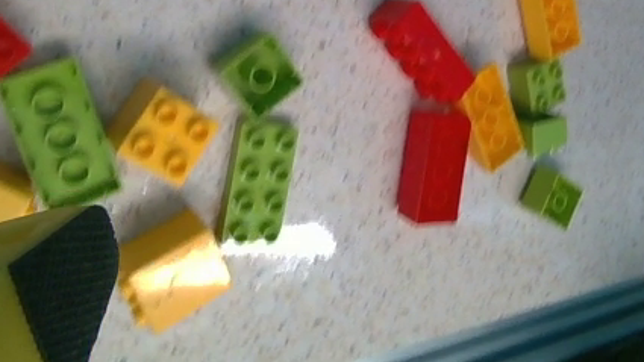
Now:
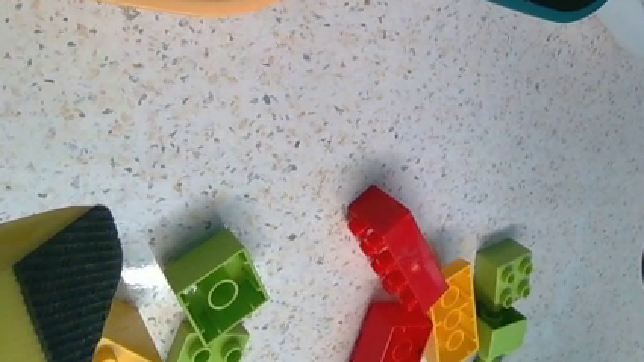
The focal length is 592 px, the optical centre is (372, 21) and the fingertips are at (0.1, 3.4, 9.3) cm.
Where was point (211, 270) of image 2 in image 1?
[247, 53]
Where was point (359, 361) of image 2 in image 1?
[409, 164]
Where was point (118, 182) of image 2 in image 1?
out of view
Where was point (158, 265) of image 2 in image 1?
[205, 67]
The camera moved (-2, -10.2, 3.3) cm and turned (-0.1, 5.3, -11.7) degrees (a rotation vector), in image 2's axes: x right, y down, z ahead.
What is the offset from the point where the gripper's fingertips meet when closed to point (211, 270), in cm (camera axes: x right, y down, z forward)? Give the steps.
Match in image 1: (247, 53)
Lens distortion: small
Without the rotation = (247, 53) rotated by (0.1, -5.3, 11.7) degrees = (185, 20)
Disparity in y = 20 - 270 = -250 px
Pixels from centre = 20 - 21 = -1 px
Depth = (focal length · move down - pixels from centre · move ahead) / disparity = (592 · (-10.2) - (-1) · 3.3) / (-250) = (-6038.4 - (-3.3)) / (-250) = -6035.1 / (-250) = 24.1 cm
Right of the camera = (x - centre x) · depth / focal length = (211 - 372) · 24.1 / 592 = -6.6 cm
Down from the camera = (y - centre y) · depth / focal length = (270 - 21) · 24.1 / 592 = 10.1 cm
From the fingertips = (right, down, depth) - fingertips = (-6.6, 10.1, 24.1) - (0.1, 3.4, 9.3) = (-6.7, 6.7, 14.8) cm
Is that point where the fingertips would close? no
